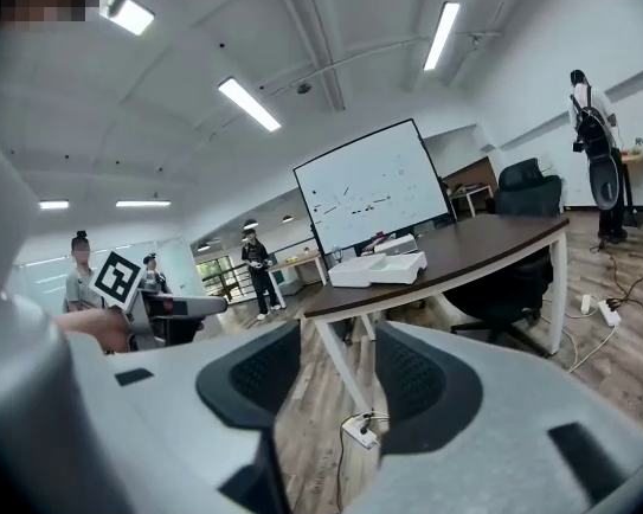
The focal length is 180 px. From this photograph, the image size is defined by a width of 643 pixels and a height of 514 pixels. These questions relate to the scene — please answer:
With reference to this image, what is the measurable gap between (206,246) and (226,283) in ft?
4.254

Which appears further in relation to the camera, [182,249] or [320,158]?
[182,249]

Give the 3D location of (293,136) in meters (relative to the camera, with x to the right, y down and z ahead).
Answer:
(-0.680, -2.665, 3.447)

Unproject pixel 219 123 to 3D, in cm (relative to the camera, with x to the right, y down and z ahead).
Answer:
(-210.0, -257.4, 273.6)

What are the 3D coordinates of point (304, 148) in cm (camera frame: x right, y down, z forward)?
(-39.4, -234.7, 345.8)

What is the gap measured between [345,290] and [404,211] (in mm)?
931

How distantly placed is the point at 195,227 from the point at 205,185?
4.274 ft

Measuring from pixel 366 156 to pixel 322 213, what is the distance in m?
0.620

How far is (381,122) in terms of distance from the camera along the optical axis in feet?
9.656

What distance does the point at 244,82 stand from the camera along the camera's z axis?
1968 mm

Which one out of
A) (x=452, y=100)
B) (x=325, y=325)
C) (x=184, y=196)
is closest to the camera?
(x=325, y=325)

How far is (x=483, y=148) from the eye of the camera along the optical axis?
100.45 inches

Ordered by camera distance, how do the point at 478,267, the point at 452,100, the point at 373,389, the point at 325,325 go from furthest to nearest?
the point at 452,100 > the point at 373,389 > the point at 325,325 > the point at 478,267

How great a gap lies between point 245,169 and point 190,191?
85.32 inches

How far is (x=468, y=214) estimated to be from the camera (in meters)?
3.905

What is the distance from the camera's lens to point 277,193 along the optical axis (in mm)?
3863

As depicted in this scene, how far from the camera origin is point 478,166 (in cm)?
292.7

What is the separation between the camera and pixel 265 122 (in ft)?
7.126

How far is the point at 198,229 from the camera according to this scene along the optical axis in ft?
15.469

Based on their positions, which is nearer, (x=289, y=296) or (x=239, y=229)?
(x=289, y=296)

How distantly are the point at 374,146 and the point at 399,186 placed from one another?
1.341ft

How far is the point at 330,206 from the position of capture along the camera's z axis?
1480mm

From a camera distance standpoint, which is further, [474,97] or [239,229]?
[239,229]
